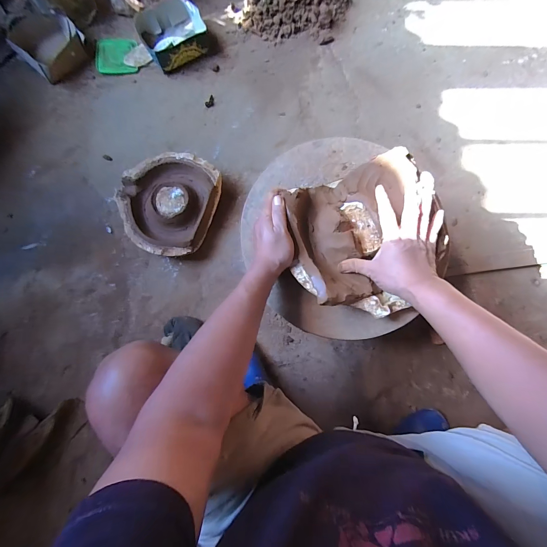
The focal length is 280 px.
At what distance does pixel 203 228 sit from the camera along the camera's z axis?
0.775 m

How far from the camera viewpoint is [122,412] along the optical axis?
0.305m

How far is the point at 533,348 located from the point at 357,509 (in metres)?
0.254

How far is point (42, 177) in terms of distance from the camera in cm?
83.1

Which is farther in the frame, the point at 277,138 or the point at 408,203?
the point at 277,138

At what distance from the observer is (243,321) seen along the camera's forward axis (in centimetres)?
37.0

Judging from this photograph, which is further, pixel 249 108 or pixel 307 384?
pixel 249 108

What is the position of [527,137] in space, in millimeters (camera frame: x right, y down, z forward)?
(886, -476, 964)

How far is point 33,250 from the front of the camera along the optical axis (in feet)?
2.596

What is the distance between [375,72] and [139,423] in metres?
1.169

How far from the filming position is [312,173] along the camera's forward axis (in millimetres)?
557

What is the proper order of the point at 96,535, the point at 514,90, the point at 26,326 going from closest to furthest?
the point at 96,535 < the point at 26,326 < the point at 514,90

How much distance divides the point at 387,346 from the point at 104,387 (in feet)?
2.197

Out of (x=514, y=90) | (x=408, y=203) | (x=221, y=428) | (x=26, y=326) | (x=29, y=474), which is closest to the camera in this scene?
(x=221, y=428)

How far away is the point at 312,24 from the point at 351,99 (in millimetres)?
301

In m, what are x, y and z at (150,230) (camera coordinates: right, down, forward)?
(-0.342, -0.119, 0.768)

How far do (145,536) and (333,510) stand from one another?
0.492 ft

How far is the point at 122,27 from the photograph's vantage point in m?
0.925

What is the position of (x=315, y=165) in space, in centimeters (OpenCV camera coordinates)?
(8.5, -22.0, 56.1)

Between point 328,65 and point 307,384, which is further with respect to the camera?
point 328,65

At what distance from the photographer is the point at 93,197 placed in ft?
2.709

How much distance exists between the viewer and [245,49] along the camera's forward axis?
0.944m

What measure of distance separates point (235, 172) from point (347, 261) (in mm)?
549
